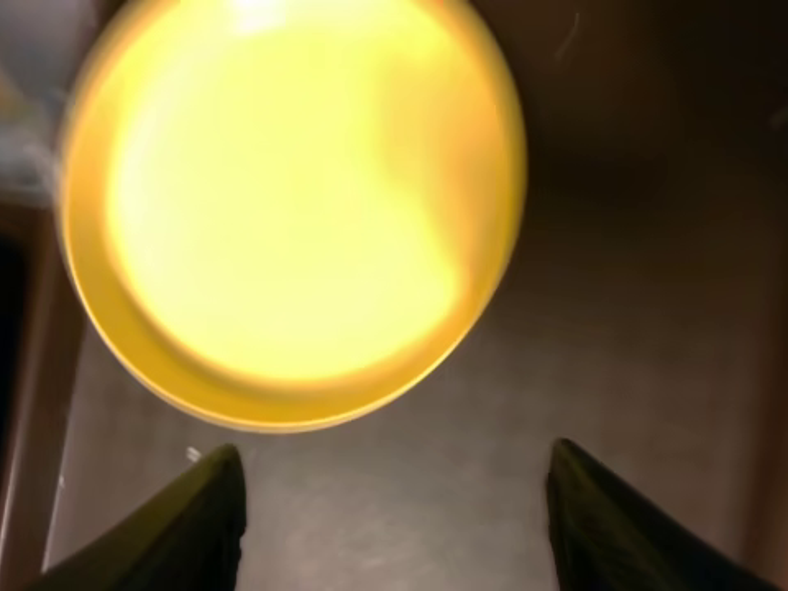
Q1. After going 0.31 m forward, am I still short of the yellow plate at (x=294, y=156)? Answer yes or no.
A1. No

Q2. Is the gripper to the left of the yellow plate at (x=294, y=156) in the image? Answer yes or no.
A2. No

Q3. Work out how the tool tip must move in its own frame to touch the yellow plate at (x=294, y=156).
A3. Left 0.039 m, up 0.031 m, forward 0.153 m

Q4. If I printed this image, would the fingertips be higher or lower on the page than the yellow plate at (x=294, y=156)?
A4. Lower

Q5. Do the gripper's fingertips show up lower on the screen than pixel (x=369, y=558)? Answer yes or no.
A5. No

